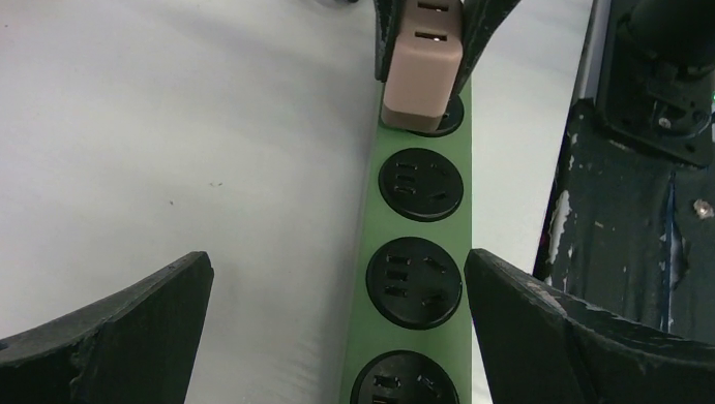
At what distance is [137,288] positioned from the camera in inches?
4.17

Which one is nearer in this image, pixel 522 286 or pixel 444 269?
pixel 522 286

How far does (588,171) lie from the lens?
0.857ft

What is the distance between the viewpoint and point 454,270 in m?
0.172

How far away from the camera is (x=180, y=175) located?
217 mm

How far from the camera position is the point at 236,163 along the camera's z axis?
22.5cm

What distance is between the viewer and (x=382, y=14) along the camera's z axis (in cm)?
16.2

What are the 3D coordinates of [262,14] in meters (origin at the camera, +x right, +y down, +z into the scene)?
(-0.060, -0.118, 0.280)

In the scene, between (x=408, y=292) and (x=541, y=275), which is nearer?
(x=408, y=292)

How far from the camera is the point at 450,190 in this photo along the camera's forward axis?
190 mm

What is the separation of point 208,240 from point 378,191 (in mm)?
81

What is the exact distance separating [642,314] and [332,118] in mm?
186

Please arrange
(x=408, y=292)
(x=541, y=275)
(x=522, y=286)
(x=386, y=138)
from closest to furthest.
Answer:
1. (x=522, y=286)
2. (x=408, y=292)
3. (x=386, y=138)
4. (x=541, y=275)

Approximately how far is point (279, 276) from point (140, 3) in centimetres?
19.5

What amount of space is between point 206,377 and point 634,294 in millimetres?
207

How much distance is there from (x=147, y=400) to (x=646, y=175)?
0.921 ft

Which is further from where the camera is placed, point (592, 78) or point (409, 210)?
point (592, 78)

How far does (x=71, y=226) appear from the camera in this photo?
0.639 ft

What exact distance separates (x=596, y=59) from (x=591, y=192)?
11.0 centimetres

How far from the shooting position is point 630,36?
30.8 centimetres

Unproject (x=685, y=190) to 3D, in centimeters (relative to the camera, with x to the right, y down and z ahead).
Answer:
(18.9, -0.7, 26.2)

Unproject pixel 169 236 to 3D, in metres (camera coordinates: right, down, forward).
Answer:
(-0.086, 0.016, 0.201)

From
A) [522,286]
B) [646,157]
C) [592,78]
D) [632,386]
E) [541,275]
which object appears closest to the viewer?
[632,386]
